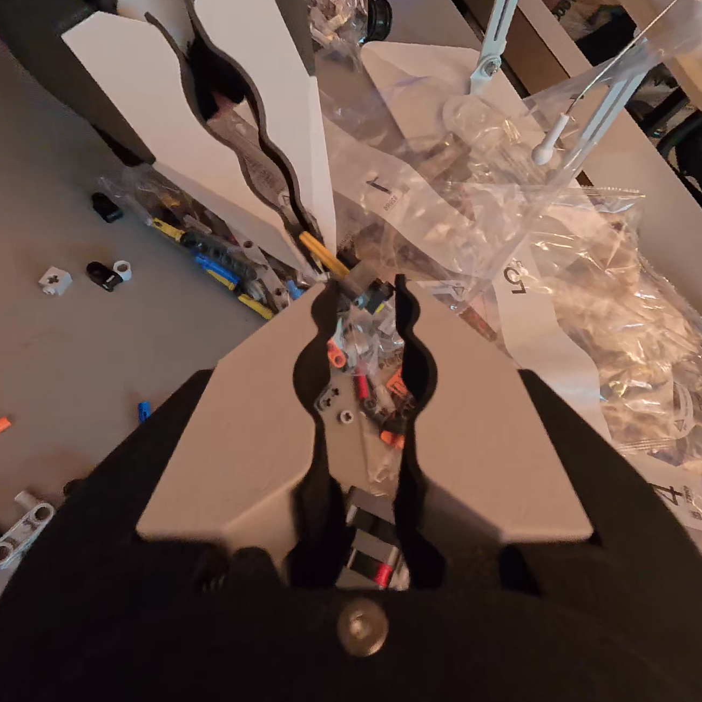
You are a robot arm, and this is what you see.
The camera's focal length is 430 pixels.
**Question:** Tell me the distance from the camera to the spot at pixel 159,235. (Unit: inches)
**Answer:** About 9.4 in.

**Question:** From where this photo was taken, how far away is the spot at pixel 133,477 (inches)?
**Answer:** About 2.9 in.

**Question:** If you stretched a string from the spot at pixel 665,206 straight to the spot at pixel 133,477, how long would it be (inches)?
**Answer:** About 21.7 in.

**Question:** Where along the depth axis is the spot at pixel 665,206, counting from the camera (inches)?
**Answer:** About 17.3 in.

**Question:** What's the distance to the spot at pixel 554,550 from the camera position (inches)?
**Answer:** About 2.4 in.

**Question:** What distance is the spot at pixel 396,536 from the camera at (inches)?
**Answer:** About 7.9 in.

